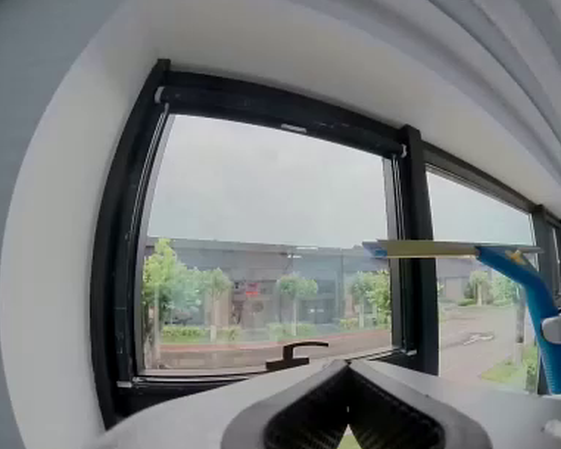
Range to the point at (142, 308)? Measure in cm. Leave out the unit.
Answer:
53.7
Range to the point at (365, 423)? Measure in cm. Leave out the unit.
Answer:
7.0
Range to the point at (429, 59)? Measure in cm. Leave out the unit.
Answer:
50.1
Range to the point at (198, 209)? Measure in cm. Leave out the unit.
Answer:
65.4
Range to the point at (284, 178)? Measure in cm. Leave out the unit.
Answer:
73.0
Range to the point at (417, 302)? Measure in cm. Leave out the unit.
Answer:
59.6
